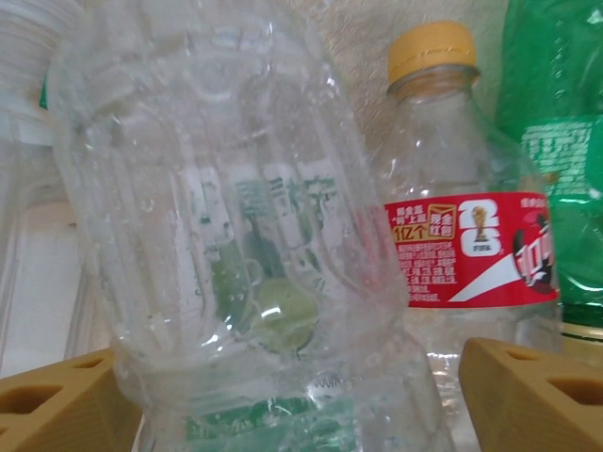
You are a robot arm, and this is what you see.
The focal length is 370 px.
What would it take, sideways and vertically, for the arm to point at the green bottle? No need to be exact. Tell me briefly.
Just 4 inches right and 2 inches up.
